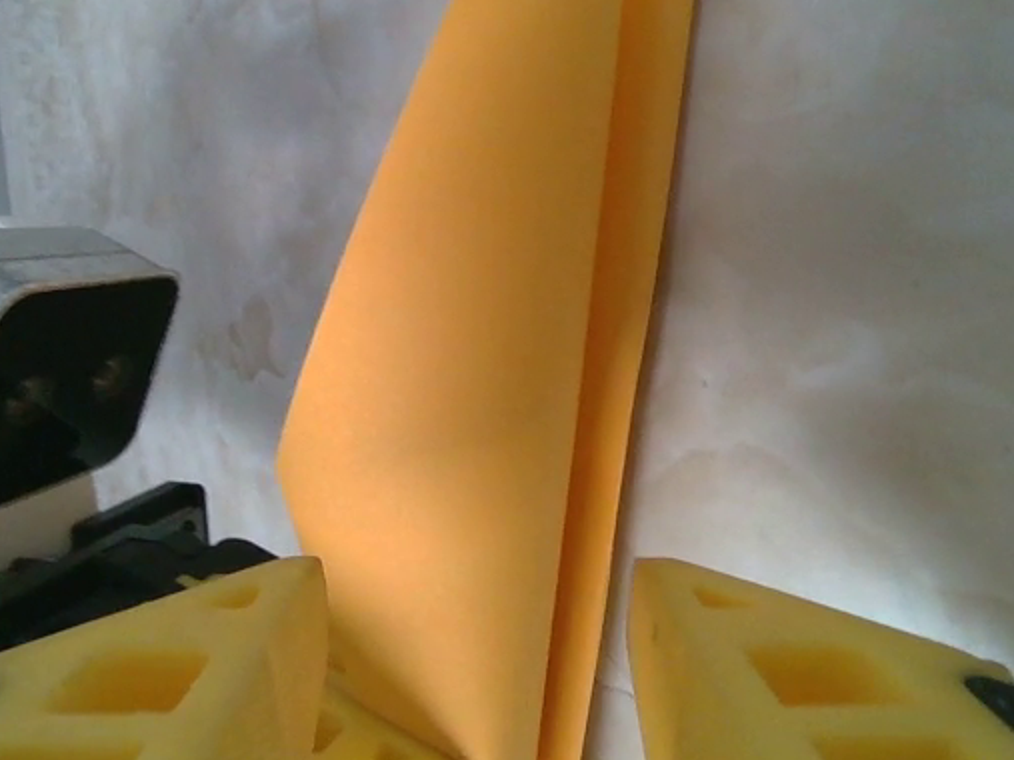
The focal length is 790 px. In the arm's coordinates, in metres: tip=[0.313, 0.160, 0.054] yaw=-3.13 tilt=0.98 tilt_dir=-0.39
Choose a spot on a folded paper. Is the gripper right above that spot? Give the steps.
Folded paper: at (495, 335)
Where the gripper would land: (710, 512)
Offset right in the picture ~ -0.009 m
Offset up in the picture ~ 0.030 m
Picture right, in the arm's axes = (cos(yaw), sin(yaw)) = (cos(-3.13), sin(-3.13)) = (-1.000, -0.012)
Picture up, in the arm's axes = (-sin(yaw), cos(yaw)) = (0.012, -1.000)
Move = offset right * picture right + offset up * picture up = -0.009 * (-1.000, -0.012) + 0.030 * (0.012, -1.000) = (0.009, -0.030) m
New position = tip + move = (0.313, 0.160) + (0.009, -0.030) = (0.322, 0.130) m
Length of the move = sqrt(0.009**2 + (-0.030)**2) = 0.031 m
Lined up (within 0.02 m)? 0.031 >= 0.02, so no
